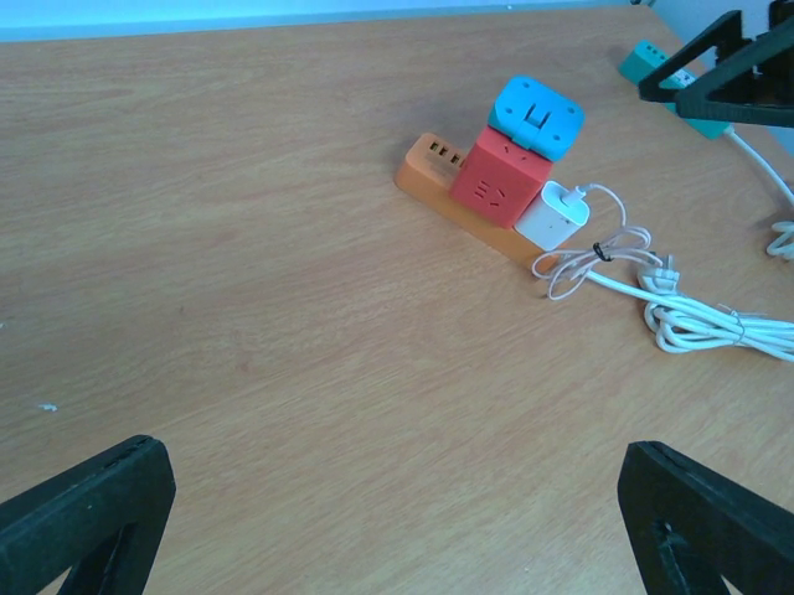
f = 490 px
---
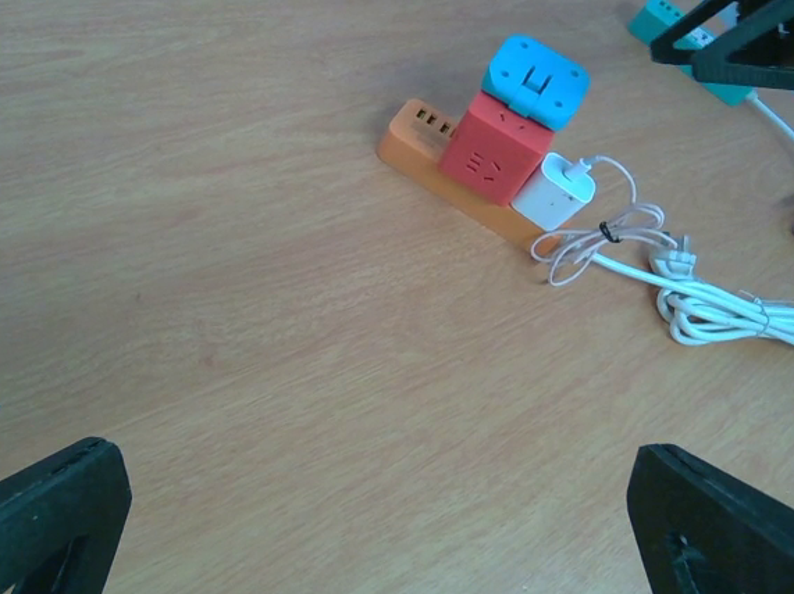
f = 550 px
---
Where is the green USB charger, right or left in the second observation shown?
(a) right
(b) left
(a) right
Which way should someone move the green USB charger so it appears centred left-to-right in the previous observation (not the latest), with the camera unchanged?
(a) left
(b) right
(a) left
